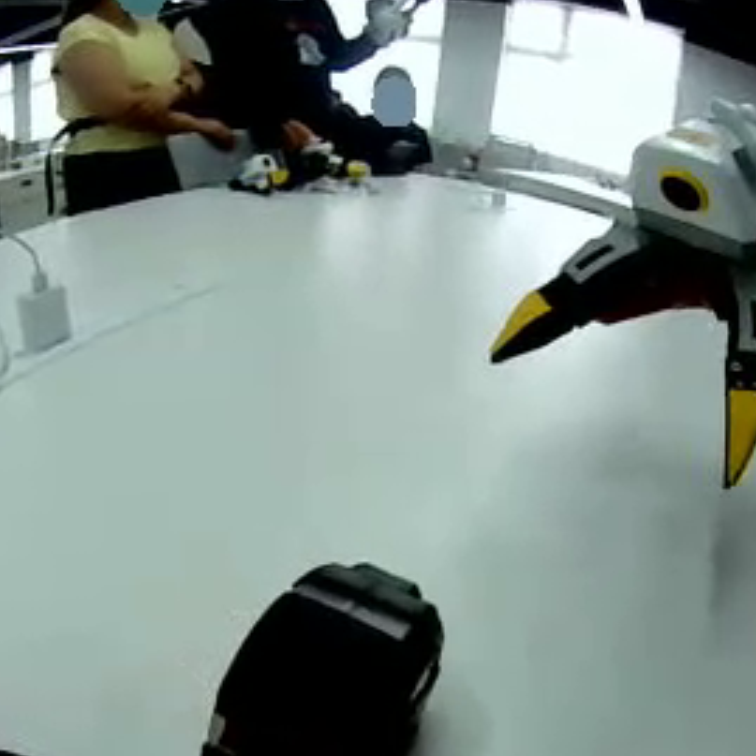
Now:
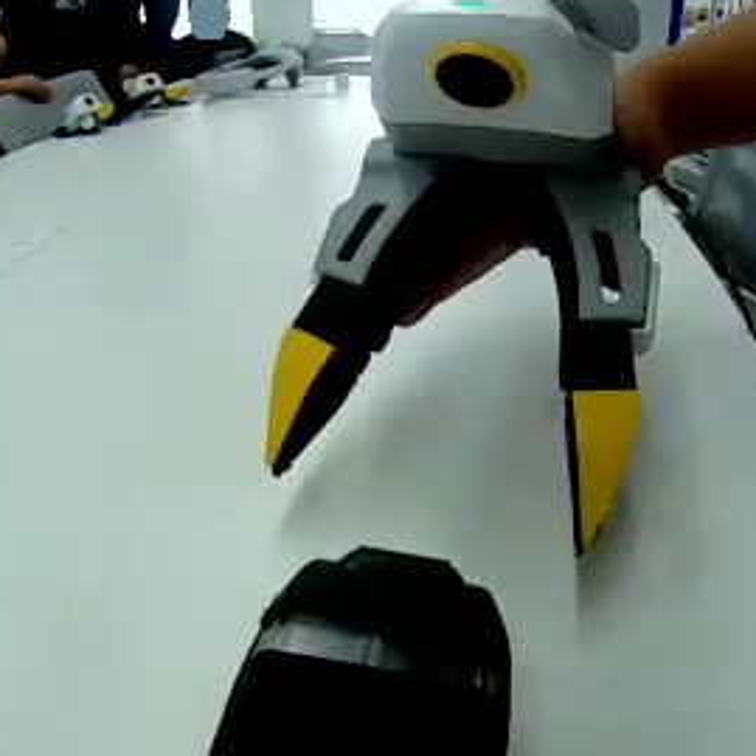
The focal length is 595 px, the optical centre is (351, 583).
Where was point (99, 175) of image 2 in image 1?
[266, 236]
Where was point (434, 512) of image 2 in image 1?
[459, 580]
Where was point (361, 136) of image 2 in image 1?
[501, 256]
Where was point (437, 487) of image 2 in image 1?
[467, 563]
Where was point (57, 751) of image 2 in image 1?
[129, 669]
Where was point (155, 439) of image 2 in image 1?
[264, 477]
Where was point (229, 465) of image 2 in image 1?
[315, 510]
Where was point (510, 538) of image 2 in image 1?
[512, 612]
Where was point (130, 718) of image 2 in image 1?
[191, 661]
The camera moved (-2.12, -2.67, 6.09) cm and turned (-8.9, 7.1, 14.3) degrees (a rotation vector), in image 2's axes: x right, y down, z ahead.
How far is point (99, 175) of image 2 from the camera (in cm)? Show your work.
Match in image 1: (266, 236)
Lens distortion: too large to triangulate
Depth by eye ≈ 58.1 cm
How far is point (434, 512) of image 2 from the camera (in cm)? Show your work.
Match in image 1: (459, 580)
Lens distortion: small
With the camera's turn undone = (459, 580) rotated by (8.9, -7.1, -14.3) degrees = (370, 471)
Disparity in x = 370 - 434 = -64 px
Pixels from centre = 370 - 351 = 19 px
Depth = (focal length · move right - pixels from centre · move ahead) / disparity = (595 · (-2.12) - 19 · 6.09) / (-64) = (-1261.4 - 115.71) / (-64) = -1377.11 / (-64) = 21.5 cm
